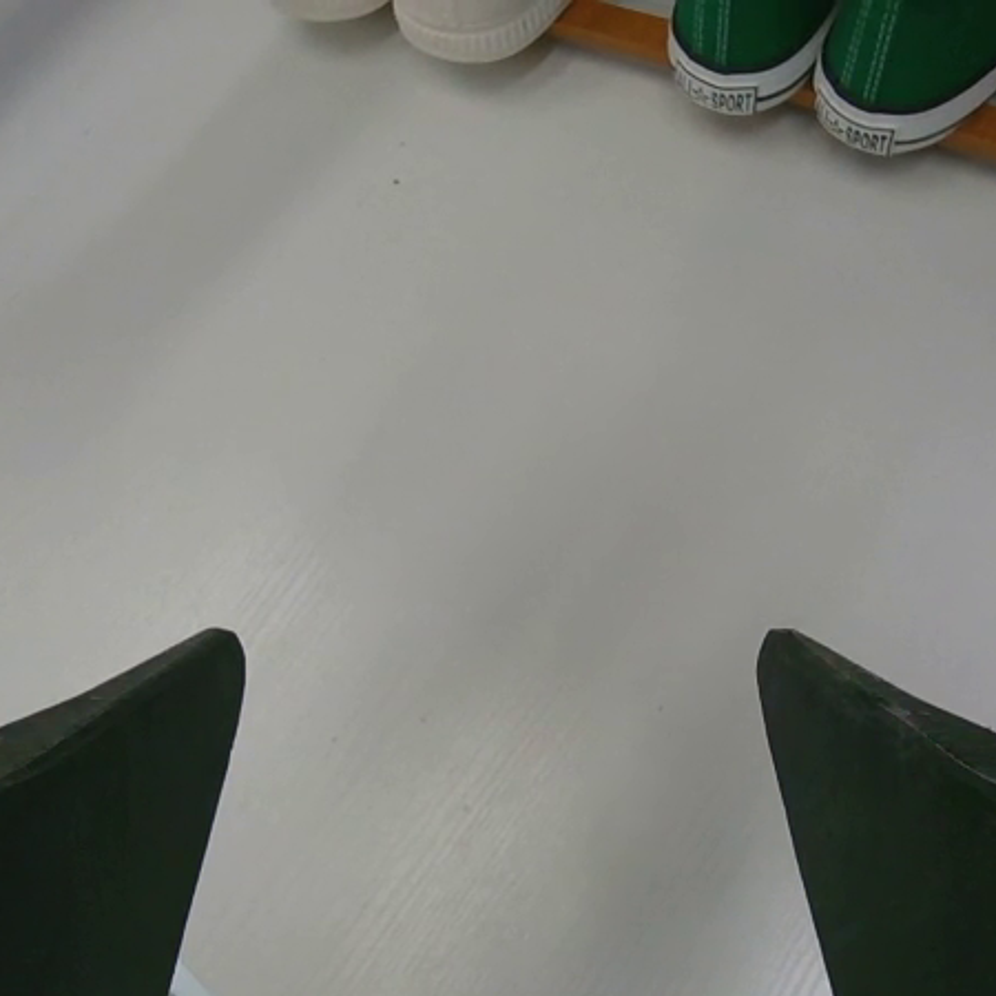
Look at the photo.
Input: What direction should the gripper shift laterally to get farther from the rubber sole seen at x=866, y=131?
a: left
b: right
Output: a: left
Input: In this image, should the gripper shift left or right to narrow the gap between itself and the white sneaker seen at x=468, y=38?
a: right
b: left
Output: b: left
